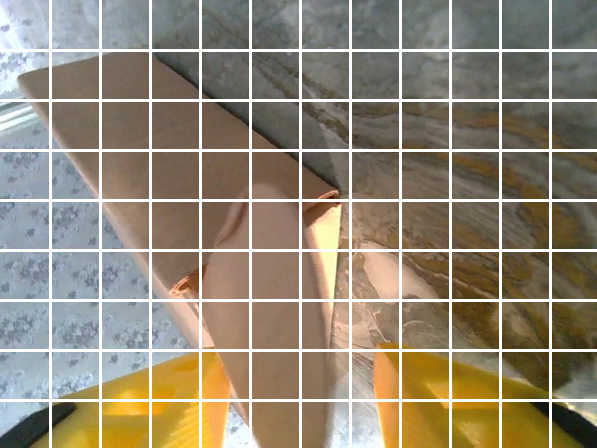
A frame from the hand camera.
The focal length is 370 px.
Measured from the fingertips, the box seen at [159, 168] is 6.1 cm away.
